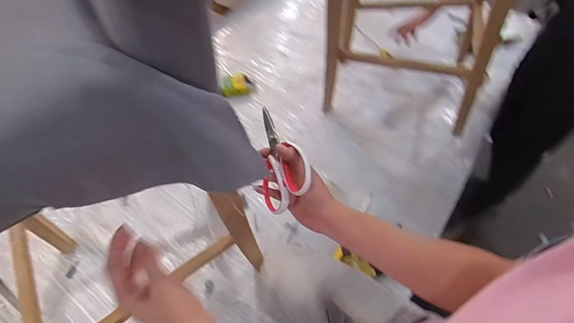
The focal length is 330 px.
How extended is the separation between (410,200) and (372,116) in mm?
331

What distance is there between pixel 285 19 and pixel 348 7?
50.3 cm

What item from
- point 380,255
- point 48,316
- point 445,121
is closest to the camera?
point 380,255

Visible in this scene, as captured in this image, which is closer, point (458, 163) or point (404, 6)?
point (458, 163)

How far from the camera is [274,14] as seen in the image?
1680mm

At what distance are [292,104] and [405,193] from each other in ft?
1.62

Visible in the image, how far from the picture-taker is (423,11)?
47.01 inches

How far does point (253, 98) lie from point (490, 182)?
132.9 cm

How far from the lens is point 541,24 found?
1.18 metres

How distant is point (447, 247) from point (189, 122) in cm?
35.4

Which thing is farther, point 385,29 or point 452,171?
point 385,29

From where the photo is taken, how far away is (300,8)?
1652 millimetres

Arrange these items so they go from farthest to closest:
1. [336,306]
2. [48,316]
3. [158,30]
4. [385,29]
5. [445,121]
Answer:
[385,29], [445,121], [48,316], [336,306], [158,30]

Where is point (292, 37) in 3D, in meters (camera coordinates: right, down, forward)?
(0.022, -0.548, 1.472)

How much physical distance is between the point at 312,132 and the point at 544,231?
1.39 m

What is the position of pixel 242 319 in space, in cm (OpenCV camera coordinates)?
(-10.8, 37.8, 79.8)

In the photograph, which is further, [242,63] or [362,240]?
[242,63]

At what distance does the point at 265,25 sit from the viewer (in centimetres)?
150.4

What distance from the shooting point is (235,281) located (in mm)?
847

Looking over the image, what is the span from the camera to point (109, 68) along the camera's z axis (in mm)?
268

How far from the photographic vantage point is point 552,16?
1.13 metres

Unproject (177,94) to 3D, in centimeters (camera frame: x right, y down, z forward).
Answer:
(-9.3, -5.7, 28.1)

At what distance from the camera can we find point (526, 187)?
174.8 centimetres
